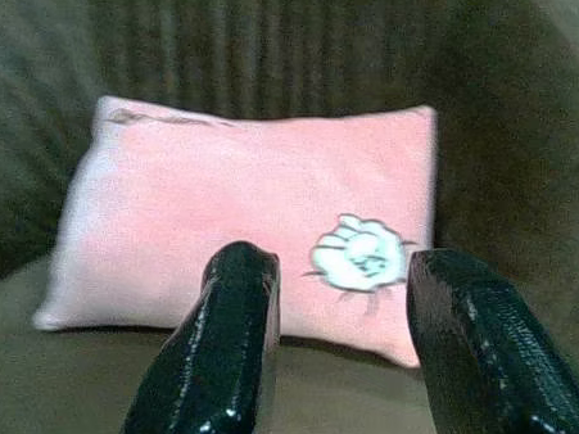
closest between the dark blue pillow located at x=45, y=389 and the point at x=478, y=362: not in the image
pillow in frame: yes
